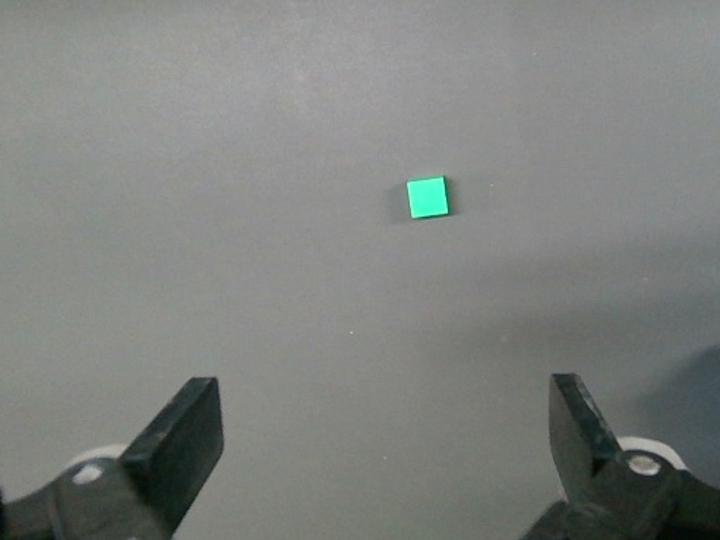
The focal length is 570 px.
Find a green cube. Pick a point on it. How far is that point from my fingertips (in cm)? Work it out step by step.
Where the fingertips would meet: at (387, 413), depth ≈ 16.4 cm
Green cube: at (426, 192), depth ≈ 56.4 cm
Ahead = object depth - fingertip depth = 56.4 - 16.4 = 40.0 cm
Right of the fingertips ≈ 1.4 cm
Down from the fingertips ≈ -6.9 cm
Total distance = √(ahead² + right² + down²) = √(40.0² + 1.4² + (-6.9)²) = 40.6 cm
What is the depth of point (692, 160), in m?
0.569
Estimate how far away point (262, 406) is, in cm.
60.3
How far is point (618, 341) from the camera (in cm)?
58.9
